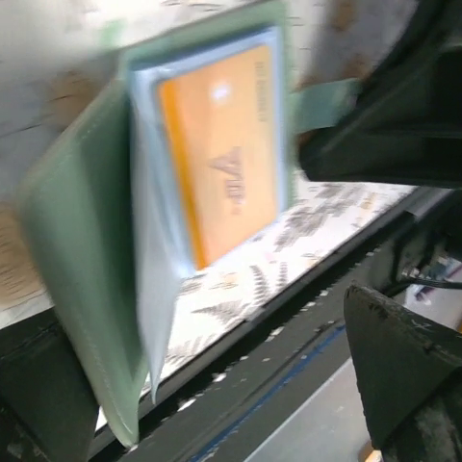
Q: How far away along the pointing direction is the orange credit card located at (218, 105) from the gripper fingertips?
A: Looks like 5.2 centimetres.
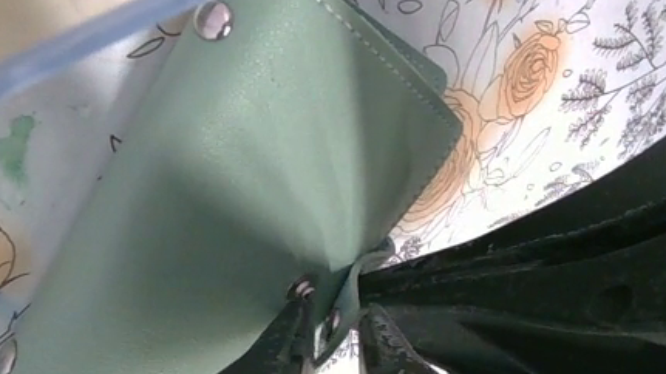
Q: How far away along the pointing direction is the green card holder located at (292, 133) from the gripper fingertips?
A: Looks like 1.8 centimetres.
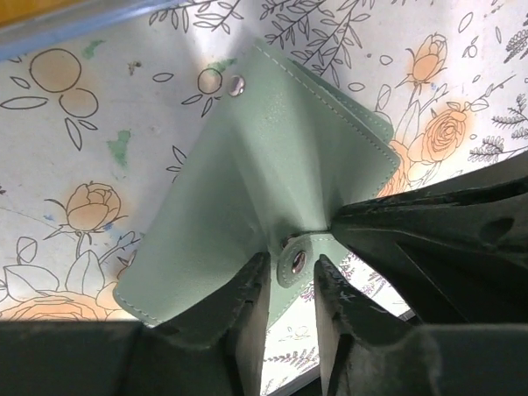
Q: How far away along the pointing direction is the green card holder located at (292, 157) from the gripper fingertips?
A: Looks like 1.7 centimetres.
